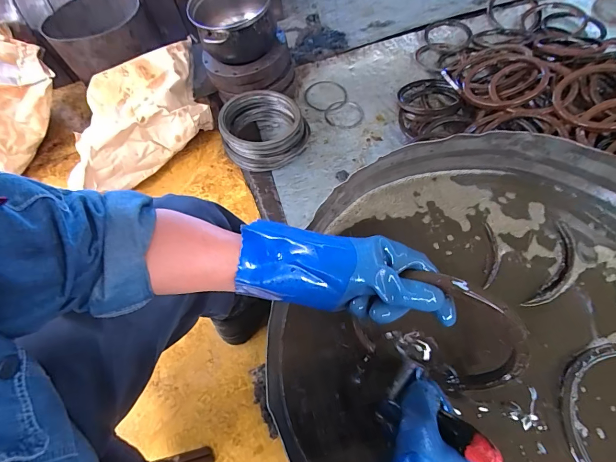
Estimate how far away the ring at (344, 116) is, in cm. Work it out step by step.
Opposite edges: (323, 115), (364, 115)
True span ≈ 12.1 cm
Span in pixels = 364 - 323 = 41 px
Focal length ≈ 350 px
Depth = focal length × true span / span in pixels = 350 × 12.1 / 41 = 103.3 cm
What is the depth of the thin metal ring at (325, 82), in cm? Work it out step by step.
Opposite edges: (303, 96), (347, 96)
True span ≈ 13.5 cm
Span in pixels = 347 - 303 = 44 px
Depth = focal length × true span / span in pixels = 350 × 13.5 / 44 = 107.4 cm
